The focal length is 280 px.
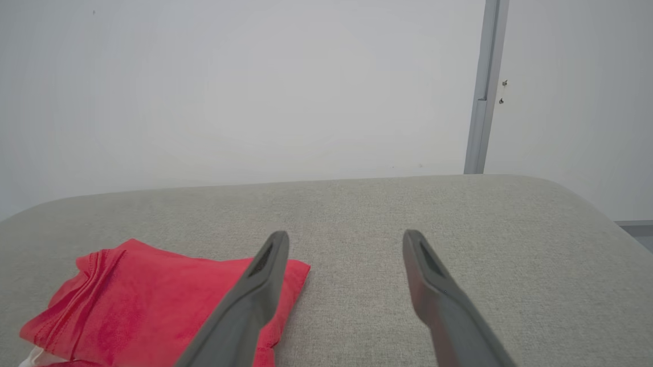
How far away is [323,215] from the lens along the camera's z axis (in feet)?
1.252

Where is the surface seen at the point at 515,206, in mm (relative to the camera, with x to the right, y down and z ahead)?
(254, 31, 361)

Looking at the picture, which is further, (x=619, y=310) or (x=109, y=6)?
(x=109, y=6)

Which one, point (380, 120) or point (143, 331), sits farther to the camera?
point (380, 120)

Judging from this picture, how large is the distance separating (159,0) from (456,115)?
0.652 meters

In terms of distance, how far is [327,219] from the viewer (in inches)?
14.67

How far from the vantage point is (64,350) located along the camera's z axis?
0.201 m

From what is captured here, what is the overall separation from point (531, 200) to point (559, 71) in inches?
15.47

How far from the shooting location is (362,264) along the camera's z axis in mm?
292

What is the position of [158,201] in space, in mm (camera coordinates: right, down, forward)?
(-291, 31, 494)

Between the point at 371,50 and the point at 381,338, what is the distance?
527 mm

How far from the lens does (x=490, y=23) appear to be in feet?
1.746

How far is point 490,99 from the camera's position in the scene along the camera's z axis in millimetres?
596

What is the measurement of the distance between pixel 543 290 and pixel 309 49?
21.74 inches

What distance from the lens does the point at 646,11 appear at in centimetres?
51.1

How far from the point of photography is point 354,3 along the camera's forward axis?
1.744ft

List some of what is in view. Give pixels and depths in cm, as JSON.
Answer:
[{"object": "garment", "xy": [145, 316], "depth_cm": 22.1}]
